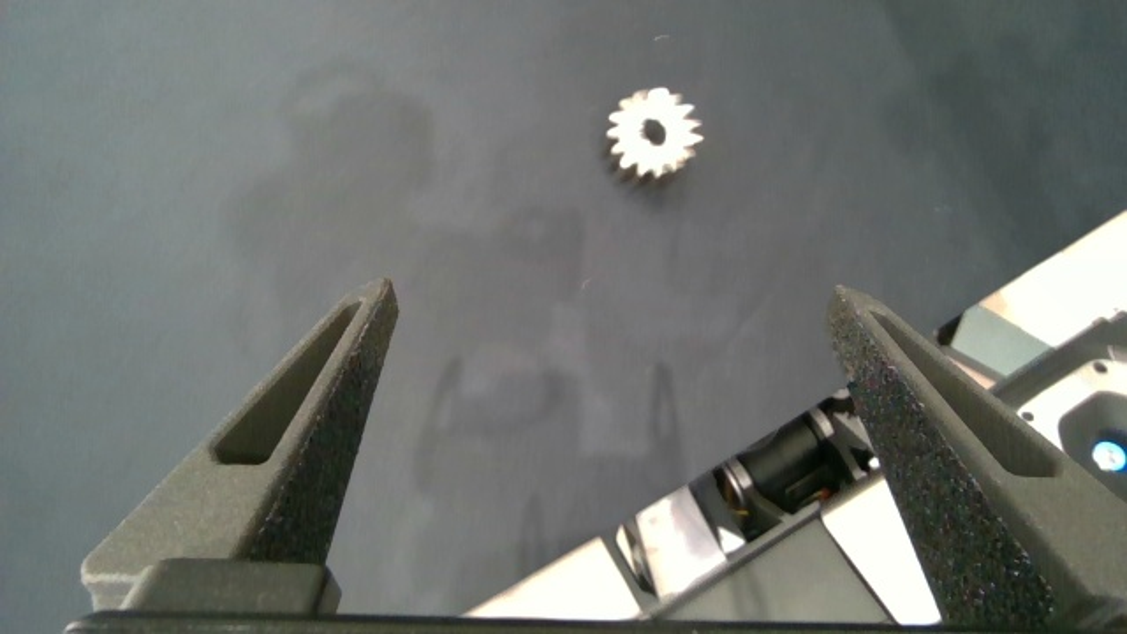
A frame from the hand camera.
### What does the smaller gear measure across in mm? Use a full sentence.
The span of the smaller gear from edge to edge is 42 millimeters.

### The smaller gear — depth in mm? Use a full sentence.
The distance from the camera to the smaller gear is 282 millimeters.

